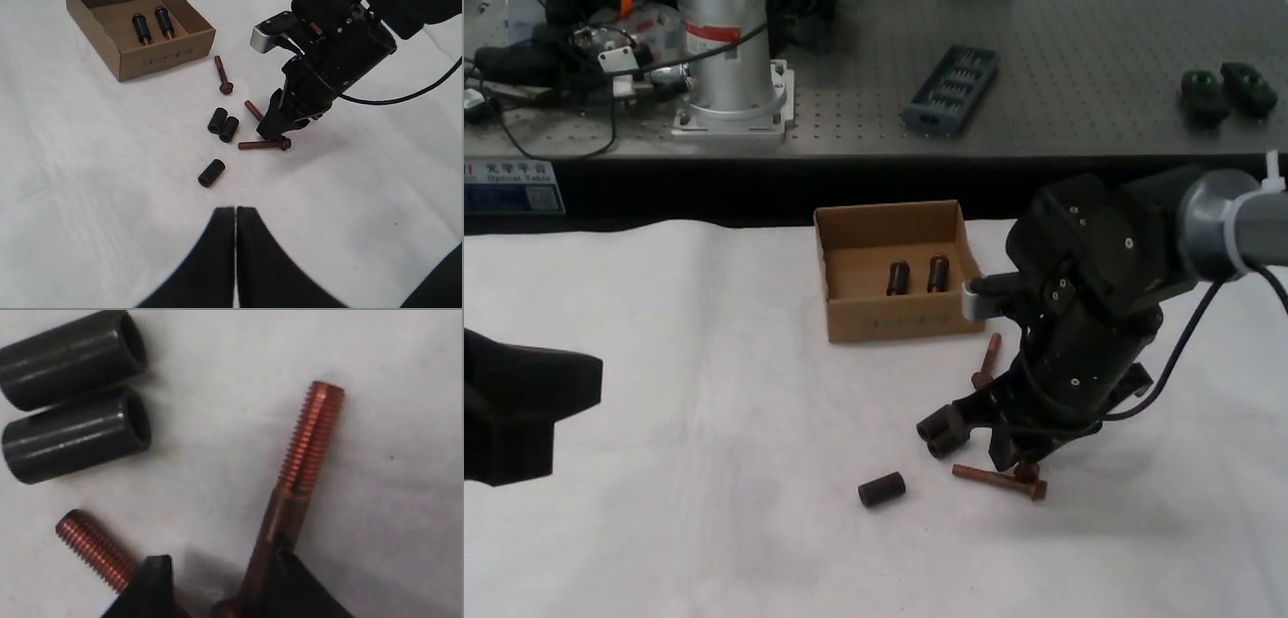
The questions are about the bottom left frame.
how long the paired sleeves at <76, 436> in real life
Approx. 3.7 cm.
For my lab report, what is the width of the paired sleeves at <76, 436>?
Approx. 1.7 cm.
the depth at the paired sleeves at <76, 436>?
Approx. 11.8 cm.
